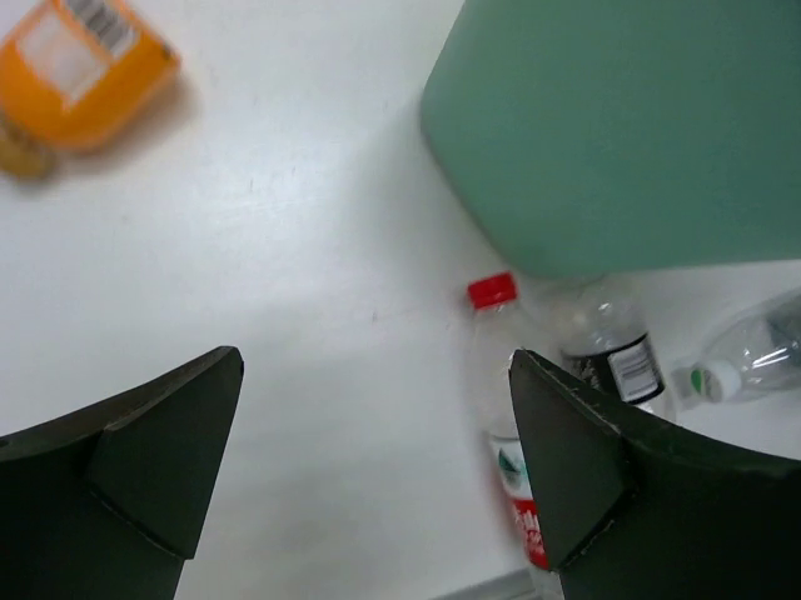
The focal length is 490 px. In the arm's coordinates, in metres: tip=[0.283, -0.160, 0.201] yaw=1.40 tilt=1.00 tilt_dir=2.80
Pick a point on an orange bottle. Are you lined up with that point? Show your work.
Orange bottle: pixel (81, 56)
Spot straight below the gripper: (313, 355)
Error right in the picture ≈ -0.126 m
Error up in the picture ≈ 0.151 m
Picture right, in the arm's axes = (cos(yaw), sin(yaw)) = (cos(1.40), sin(1.40)) = (0.170, 0.985)
Picture up, in the arm's axes = (-sin(yaw), cos(yaw)) = (-0.985, 0.170)
Move = error right × picture right + error up × picture up = -0.126 × (0.170, 0.985) + 0.151 × (-0.985, 0.170) = (-0.170, -0.098) m
New position = tip + move = (0.283, -0.160) + (-0.170, -0.098) = (0.113, -0.258) m
Length of the move = √((-0.170)² + (-0.098)²) = 0.196 m
Lined up (within 0.02 m)? 0.196 ≥ 0.02, so no
